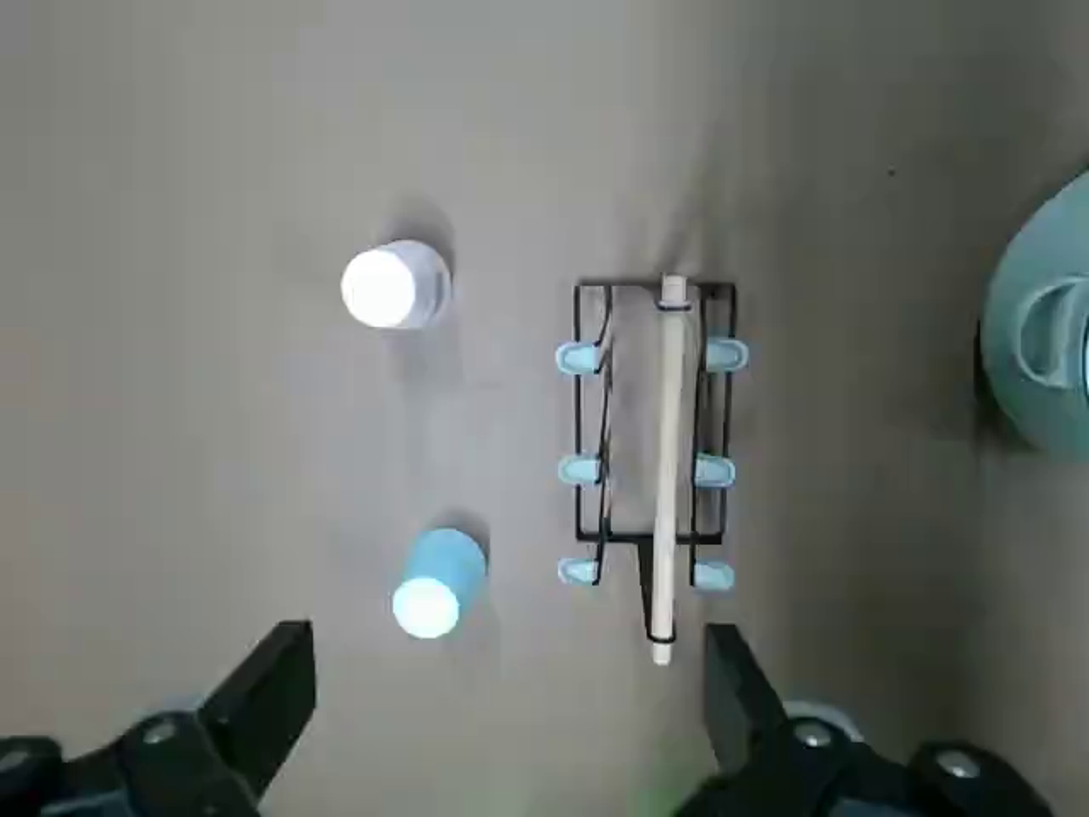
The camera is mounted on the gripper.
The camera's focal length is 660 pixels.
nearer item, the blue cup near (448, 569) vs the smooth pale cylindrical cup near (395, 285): the smooth pale cylindrical cup
